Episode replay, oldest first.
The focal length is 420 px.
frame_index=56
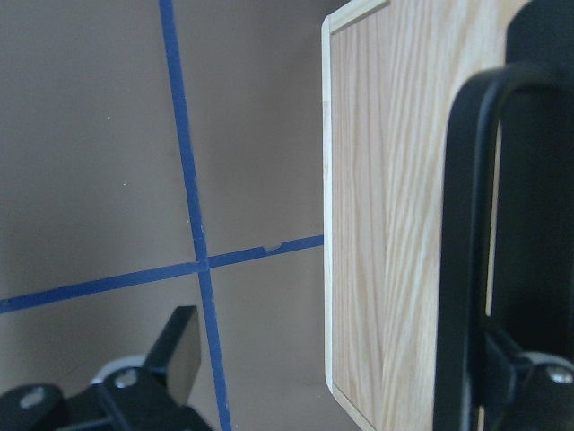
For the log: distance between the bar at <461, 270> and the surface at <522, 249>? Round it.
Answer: ~3 cm
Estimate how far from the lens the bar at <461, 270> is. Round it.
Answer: ~13 cm
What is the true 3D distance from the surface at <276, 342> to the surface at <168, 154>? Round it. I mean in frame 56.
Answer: ~19 cm
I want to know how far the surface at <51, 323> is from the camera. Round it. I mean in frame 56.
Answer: ~30 cm
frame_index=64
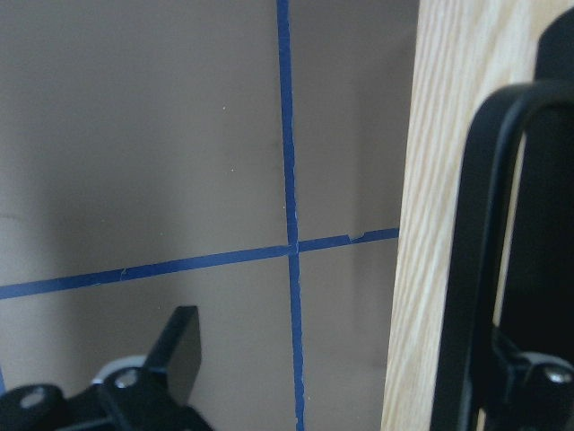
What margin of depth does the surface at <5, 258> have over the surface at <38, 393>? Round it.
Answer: ~20 cm
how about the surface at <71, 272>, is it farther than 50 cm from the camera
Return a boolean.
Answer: false
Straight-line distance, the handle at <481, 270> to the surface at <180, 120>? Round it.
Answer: ~25 cm
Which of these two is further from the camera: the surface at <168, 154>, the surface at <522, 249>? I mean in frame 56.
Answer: the surface at <168, 154>
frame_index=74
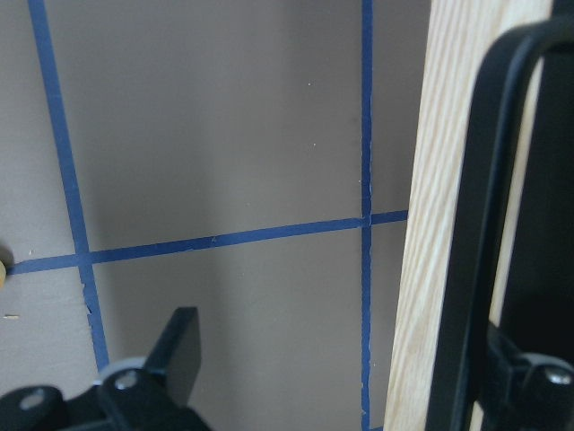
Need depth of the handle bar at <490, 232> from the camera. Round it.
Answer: ~11 cm
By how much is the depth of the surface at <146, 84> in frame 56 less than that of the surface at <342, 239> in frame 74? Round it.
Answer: 7 cm
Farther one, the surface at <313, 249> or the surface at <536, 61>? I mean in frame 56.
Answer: the surface at <313, 249>
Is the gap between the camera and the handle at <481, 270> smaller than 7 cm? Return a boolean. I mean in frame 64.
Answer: false
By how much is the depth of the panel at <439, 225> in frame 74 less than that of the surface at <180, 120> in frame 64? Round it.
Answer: 14 cm
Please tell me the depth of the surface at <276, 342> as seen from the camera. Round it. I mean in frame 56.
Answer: ~37 cm
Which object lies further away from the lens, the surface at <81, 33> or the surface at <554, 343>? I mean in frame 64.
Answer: the surface at <81, 33>
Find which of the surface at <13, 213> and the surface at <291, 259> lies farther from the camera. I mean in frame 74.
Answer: the surface at <291, 259>
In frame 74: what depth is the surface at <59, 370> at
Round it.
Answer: ~34 cm
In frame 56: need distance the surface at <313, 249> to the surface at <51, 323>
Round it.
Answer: ~21 cm
